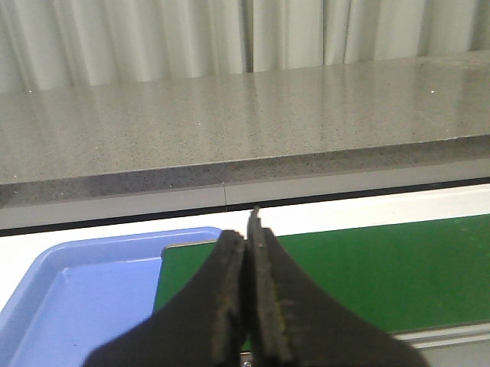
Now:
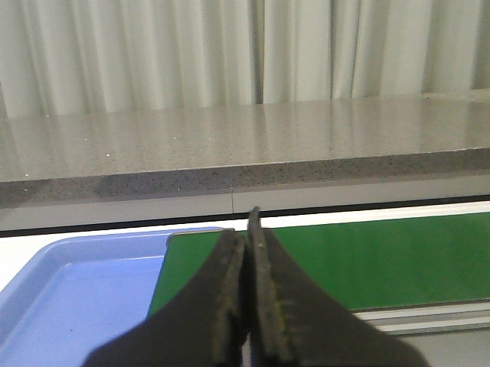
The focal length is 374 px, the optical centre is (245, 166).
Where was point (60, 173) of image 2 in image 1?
[49, 174]
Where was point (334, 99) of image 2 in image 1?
[326, 65]
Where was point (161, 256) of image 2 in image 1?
[157, 258]
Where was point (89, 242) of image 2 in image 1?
[84, 248]
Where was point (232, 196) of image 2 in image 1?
[224, 189]
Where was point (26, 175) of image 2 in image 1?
[14, 176]
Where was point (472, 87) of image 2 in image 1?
[468, 48]
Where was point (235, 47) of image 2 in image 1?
[222, 13]
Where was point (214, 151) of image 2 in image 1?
[205, 141]
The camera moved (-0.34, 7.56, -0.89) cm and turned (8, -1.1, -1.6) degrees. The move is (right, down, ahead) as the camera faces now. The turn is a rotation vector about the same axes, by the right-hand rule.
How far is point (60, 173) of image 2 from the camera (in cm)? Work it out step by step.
Match in image 1: (49, 174)
Lens distortion: small
With the camera's turn undone = (49, 174) rotated by (-8, 1.1, 1.6) degrees = (55, 221)
Parallax in y = 221 - 173 = 48 px
Pixels from centre = 221 - 166 = 55 px
Depth = (focal length · move down - pixels from centre · move ahead) / parallax = (374 · 7.56 - 55 · (-0.89)) / 48 = (2827.44 - (-48.95)) / 48 = 2876.39 / 48 = 59.9 cm
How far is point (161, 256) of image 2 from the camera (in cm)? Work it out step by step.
Match in image 1: (157, 258)
Lens distortion: small
With the camera's turn undone = (157, 258) rotated by (-8, 1.1, 1.6) degrees = (157, 313)
Parallax in y = 313 - 256 = 57 px
Pixels from centre = 313 - 166 = 147 px
Depth = (focal length · move down - pixels from centre · move ahead) / parallax = (374 · 7.56 - 147 · (-0.89)) / 57 = (2827.44 - (-130.83)) / 57 = 2958.27 / 57 = 51.9 cm
